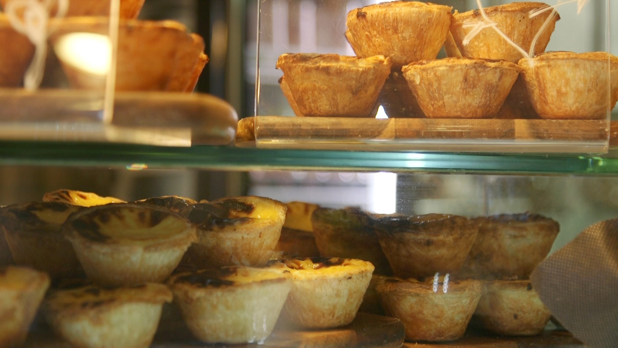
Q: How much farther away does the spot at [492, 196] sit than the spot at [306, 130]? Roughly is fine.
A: 75 millimetres.
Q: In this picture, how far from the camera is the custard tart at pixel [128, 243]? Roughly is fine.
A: 447 millimetres.
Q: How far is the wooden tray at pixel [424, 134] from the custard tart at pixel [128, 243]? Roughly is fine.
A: 192 millimetres.
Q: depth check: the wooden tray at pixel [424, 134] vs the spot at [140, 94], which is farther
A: The wooden tray at pixel [424, 134].
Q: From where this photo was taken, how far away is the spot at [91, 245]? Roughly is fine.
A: 445 millimetres.
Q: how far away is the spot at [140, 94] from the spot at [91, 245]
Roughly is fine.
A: 105 millimetres.
